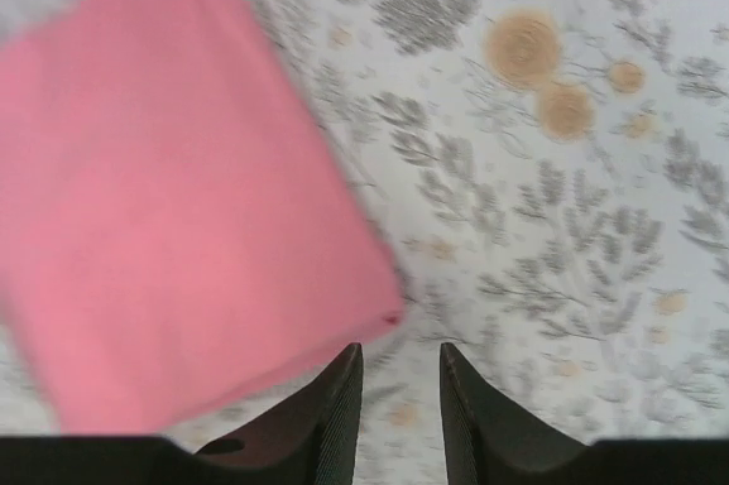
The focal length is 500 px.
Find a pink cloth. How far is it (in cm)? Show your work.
Location: (192, 258)
Edge pixels: (51, 22), (252, 392)
Span in pixels = sqrt((252 - 51)^2 + (392 - 22)^2) = 421 px
True span: about 22.9 cm
Depth = focal length * true span / span in pixels = 500 * 22.9 / 421 = 27.2 cm
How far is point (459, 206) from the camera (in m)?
0.277
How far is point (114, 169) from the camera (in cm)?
26.5
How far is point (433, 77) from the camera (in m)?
0.274
